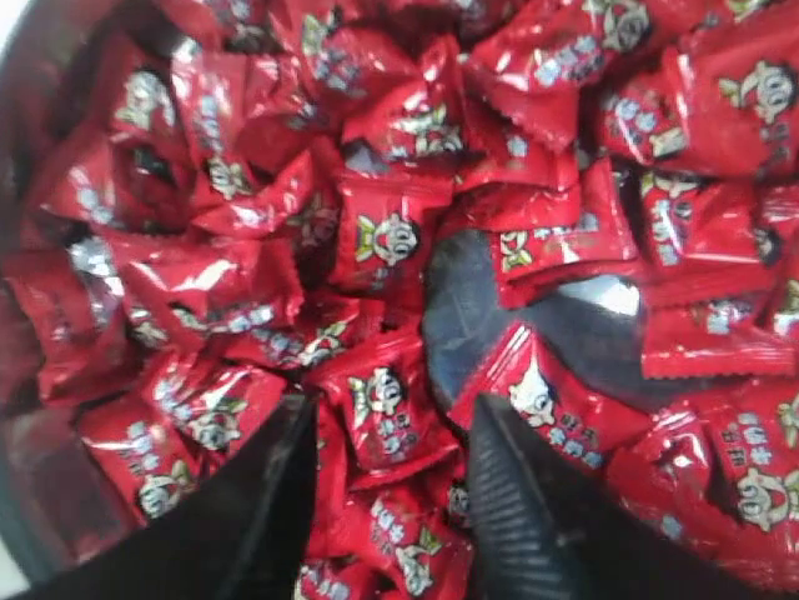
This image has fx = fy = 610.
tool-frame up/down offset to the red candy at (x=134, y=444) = down: 0.026 metres
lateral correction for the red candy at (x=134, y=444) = left
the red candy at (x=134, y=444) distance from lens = 0.162 metres
